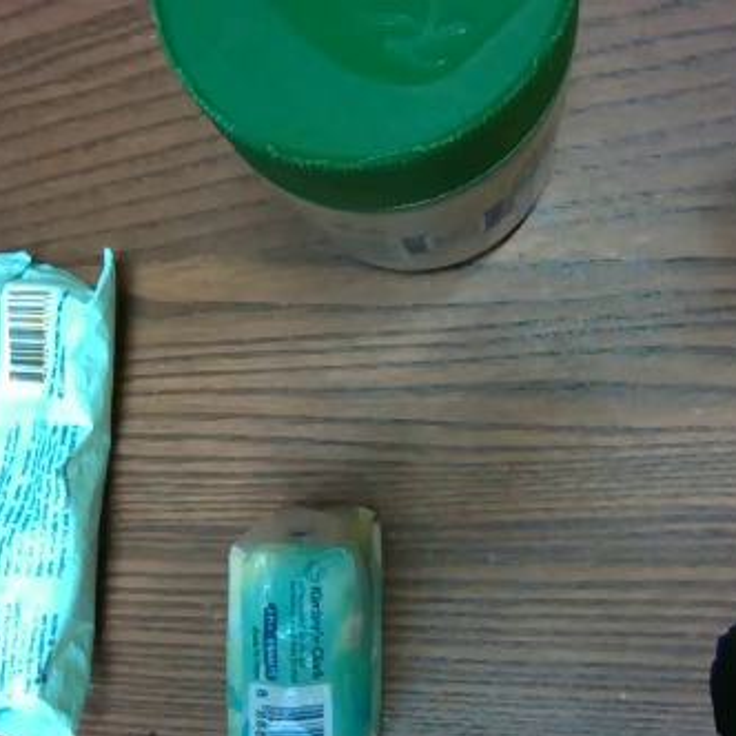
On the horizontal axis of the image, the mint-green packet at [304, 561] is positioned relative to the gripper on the left.
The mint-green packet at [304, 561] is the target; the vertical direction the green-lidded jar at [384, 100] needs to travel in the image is down.
